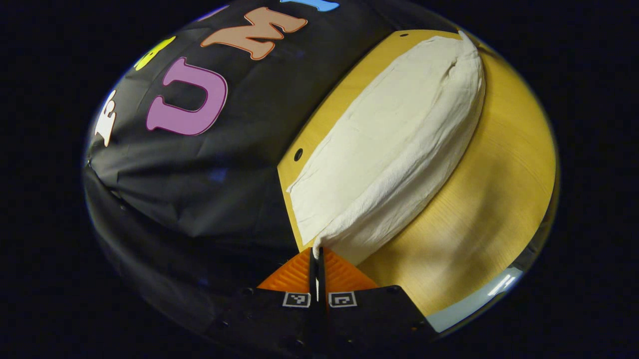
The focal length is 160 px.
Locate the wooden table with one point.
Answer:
(488,209)

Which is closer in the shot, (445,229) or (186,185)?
(445,229)

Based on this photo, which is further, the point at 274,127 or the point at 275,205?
the point at 275,205

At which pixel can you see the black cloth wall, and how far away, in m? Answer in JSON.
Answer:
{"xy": [215, 165], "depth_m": 0.495}

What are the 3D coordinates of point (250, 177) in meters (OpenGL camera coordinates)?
(-0.276, 0.022, -0.602)

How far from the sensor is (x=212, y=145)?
17.74 inches

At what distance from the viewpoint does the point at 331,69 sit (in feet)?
1.515

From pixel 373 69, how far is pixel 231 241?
0.990 metres

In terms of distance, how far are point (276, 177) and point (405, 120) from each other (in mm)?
555

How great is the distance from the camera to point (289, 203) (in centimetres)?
49.6

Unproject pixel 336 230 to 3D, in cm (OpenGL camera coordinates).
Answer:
(1.5, -4.7, -13.2)

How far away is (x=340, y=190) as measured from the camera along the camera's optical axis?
0.334 meters

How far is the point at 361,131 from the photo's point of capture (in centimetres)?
34.4

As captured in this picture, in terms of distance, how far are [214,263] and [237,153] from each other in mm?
516

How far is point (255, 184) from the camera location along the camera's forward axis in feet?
2.041

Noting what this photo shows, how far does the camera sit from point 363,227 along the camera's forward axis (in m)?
0.143

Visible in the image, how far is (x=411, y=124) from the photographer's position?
232 mm

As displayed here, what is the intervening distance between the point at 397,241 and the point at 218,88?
0.626 metres

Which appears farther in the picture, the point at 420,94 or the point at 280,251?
the point at 280,251
